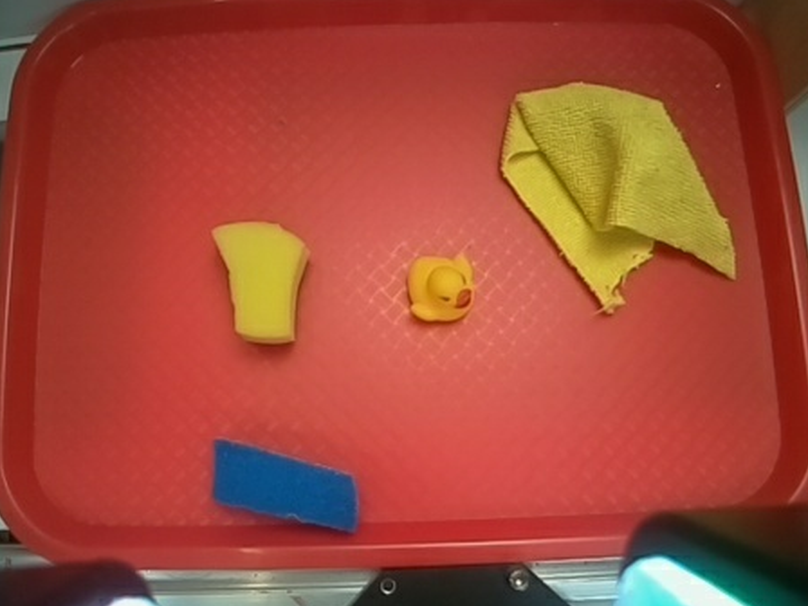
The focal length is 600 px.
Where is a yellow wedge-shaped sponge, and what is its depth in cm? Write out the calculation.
Position in the image: (264, 278)
Edges: (255, 222), (285, 343)
Size in the image = sqrt((285 - 255)**2 + (343 - 222)**2) = 125 px
Physical size ~ 5.8 cm
Depth = focal length * physical size / size in the image = 600 * 5.8 / 125 = 27.8 cm
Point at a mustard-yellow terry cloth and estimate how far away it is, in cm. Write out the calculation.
Position in the image: (621, 184)
Edges: (543, 230), (690, 153)
Size in the image = sqrt((690 - 543)**2 + (230 - 153)**2) = 166 px
Physical size ~ 7.6 cm
Depth = focal length * physical size / size in the image = 600 * 7.6 / 166 = 27.5 cm
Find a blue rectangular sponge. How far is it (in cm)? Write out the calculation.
Position in the image: (282, 484)
Edges: (212, 470), (358, 503)
Size in the image = sqrt((358 - 212)**2 + (503 - 470)**2) = 150 px
Physical size ~ 6.7 cm
Depth = focal length * physical size / size in the image = 600 * 6.7 / 150 = 26.8 cm
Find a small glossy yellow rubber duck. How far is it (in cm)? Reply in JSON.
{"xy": [442, 287], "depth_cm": 27.6}
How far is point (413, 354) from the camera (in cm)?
29.6
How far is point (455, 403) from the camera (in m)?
0.293
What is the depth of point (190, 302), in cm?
29.9
